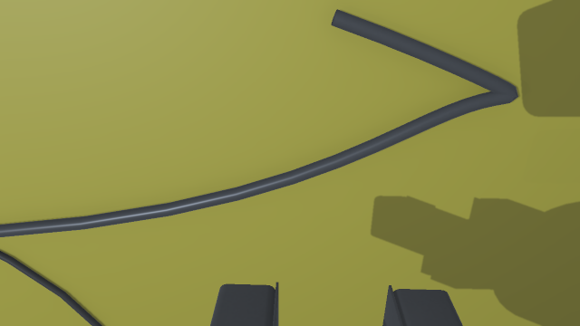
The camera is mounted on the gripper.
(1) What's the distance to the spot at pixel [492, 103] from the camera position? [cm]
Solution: 15.6
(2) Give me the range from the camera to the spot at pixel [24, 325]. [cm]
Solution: 22.0
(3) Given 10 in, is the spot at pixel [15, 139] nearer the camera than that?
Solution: yes
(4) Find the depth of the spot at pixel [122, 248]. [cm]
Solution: 19.7
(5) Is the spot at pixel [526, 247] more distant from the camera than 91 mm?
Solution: yes
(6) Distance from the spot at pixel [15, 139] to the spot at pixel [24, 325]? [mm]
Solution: 113
